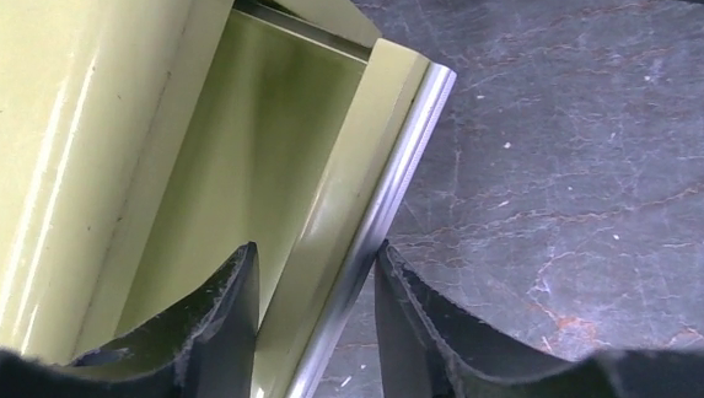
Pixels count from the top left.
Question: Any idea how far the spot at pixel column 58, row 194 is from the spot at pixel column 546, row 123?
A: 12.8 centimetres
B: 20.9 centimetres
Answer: B: 20.9 centimetres

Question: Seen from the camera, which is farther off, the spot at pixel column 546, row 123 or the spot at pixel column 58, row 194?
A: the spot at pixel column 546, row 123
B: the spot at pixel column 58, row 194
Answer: A: the spot at pixel column 546, row 123

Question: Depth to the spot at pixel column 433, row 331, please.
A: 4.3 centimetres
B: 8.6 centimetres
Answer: B: 8.6 centimetres

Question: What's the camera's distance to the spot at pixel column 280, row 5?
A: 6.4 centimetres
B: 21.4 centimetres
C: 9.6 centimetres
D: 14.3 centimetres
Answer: D: 14.3 centimetres

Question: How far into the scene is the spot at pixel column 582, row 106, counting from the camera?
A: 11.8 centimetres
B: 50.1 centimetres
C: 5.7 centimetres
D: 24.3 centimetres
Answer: D: 24.3 centimetres

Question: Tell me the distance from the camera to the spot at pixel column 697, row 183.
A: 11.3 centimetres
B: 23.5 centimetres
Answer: B: 23.5 centimetres

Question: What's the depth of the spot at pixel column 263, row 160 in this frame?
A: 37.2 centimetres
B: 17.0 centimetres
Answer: B: 17.0 centimetres

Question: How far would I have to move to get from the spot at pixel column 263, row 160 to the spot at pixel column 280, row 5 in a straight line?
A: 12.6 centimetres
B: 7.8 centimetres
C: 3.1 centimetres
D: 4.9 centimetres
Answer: D: 4.9 centimetres

